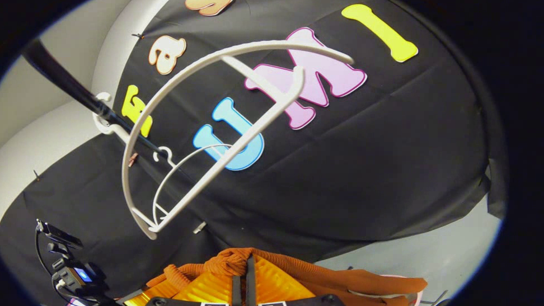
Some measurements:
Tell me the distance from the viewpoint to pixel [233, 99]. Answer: 0.706 meters
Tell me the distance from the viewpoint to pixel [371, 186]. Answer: 0.703 meters
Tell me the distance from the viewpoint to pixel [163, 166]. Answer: 0.881 meters
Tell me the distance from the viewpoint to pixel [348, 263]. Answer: 1.003 meters
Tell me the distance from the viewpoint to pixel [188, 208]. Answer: 0.977 meters
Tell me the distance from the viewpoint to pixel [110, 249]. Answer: 0.598 meters
